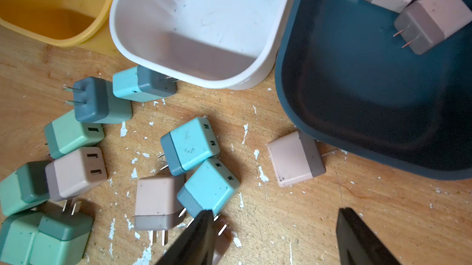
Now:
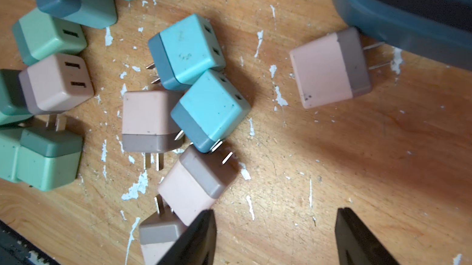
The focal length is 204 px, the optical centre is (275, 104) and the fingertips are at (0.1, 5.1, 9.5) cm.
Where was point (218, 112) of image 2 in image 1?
[215, 193]
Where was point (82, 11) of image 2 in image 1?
[108, 116]
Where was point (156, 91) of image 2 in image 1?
[165, 177]
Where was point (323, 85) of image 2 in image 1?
[291, 170]
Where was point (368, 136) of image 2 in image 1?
[330, 202]
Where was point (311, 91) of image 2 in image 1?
[283, 174]
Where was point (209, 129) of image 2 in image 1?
[207, 207]
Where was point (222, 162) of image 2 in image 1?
[218, 234]
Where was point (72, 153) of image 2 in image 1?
[83, 234]
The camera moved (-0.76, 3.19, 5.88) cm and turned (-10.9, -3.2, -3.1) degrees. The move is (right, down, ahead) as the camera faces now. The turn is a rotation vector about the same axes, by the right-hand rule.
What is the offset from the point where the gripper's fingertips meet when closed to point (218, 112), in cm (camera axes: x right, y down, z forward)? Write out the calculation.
In image 1: (215, 193)
Lens distortion: small, but non-square pixels can throw off triangulation
Depth ≈ 14.6 cm
Right of the camera = (x - centre x) × depth / focal length = (218 - 275) × 14.6 / 204 = -4.1 cm
Down from the camera = (y - centre y) × depth / focal length = (112 - 104) × 14.6 / 204 = 0.6 cm
From the fingertips = (right, down, depth) - fingertips = (-4.1, 0.6, 14.6) - (0.1, 5.1, 9.5) = (-4.2, -4.5, 5.1) cm
Between the fingers? no
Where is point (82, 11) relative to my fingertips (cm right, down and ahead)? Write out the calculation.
In image 1: (108, 116)
Lens distortion: small, but non-square pixels can throw off triangulation
Depth ≈ 16.7 cm
Right of the camera ≈ -15.8 cm
Down from the camera ≈ -7.1 cm
From the fingertips = (right, down, depth) - fingertips = (-15.8, -7.1, 16.7) - (0.1, 5.1, 9.5) = (-15.9, -12.2, 7.2) cm
Between the fingers? no
